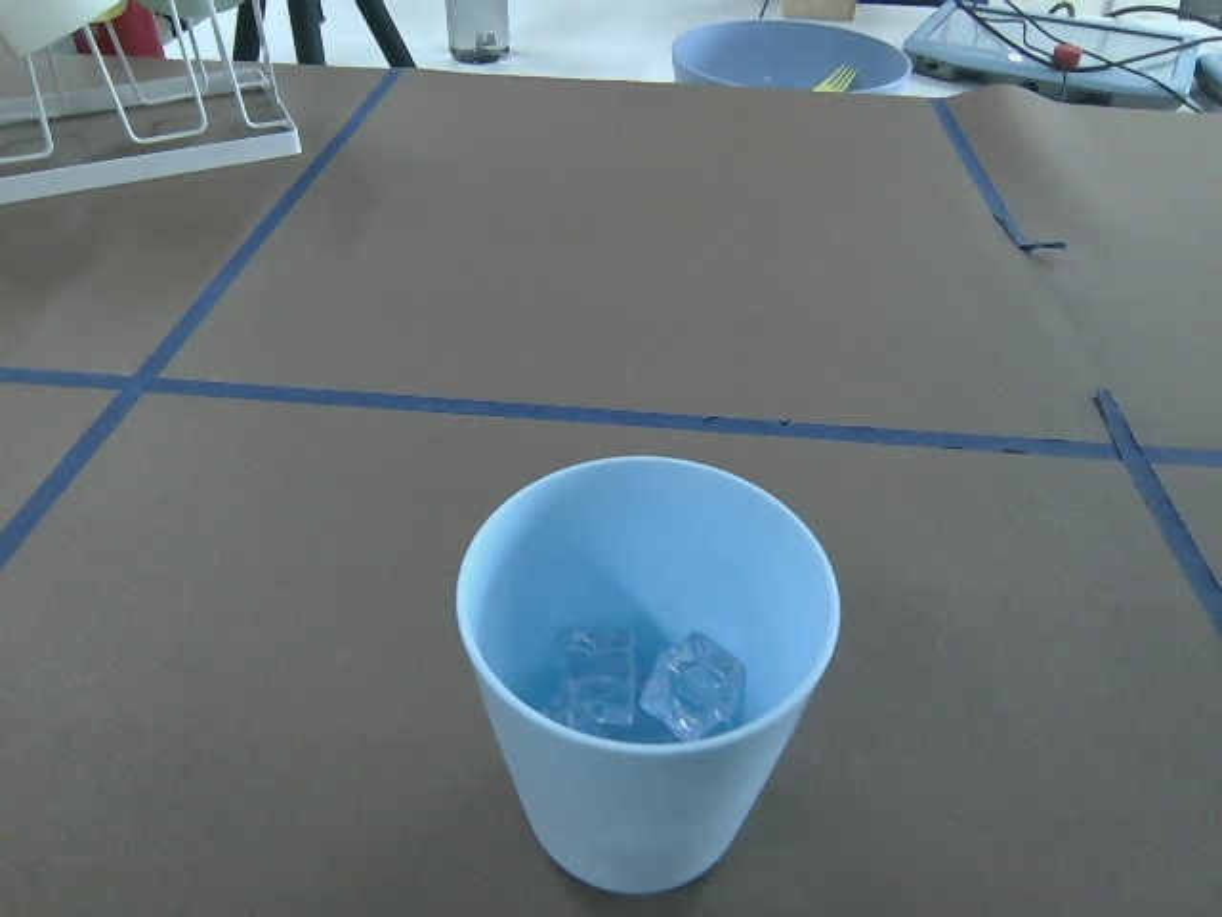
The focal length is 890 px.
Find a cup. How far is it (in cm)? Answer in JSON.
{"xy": [663, 549], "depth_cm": 21.9}
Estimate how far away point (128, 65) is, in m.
0.614
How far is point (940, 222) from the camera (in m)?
0.500
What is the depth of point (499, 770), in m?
0.242
